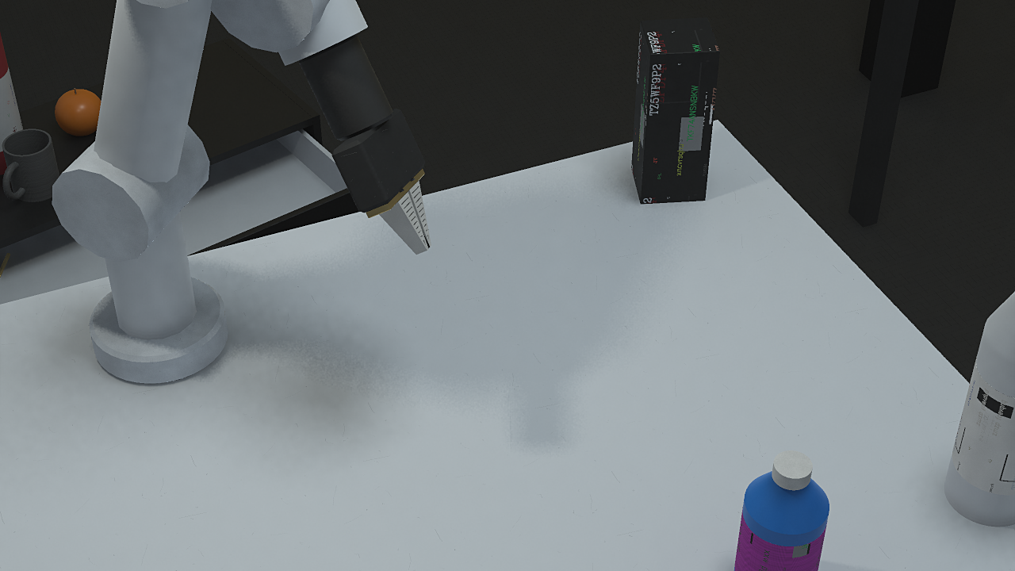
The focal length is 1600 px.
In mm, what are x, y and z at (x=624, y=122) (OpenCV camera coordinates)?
(244, -339, 3323)

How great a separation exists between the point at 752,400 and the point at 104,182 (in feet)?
2.029

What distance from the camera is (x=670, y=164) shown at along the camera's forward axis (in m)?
1.690

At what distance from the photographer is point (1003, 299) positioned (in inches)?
113.73

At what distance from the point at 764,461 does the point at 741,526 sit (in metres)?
0.163

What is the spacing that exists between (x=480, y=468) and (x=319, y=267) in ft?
1.079

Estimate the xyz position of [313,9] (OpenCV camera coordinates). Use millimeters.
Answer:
(-151, -214, 1239)

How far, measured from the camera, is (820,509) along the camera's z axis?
4.081 feet

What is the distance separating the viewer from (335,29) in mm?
1268

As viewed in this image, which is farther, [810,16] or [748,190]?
[810,16]

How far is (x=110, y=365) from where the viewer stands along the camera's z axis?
1504 millimetres

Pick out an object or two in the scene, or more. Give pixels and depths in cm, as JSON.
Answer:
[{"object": "box", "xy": [674, 109], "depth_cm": 164.6}]

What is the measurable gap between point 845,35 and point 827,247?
2.040m

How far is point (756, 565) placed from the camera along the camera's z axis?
1.271m

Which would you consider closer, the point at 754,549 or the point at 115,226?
the point at 754,549

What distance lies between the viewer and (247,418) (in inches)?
57.94

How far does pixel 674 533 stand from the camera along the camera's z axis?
136.5cm

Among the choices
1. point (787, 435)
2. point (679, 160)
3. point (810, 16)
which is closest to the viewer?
point (787, 435)
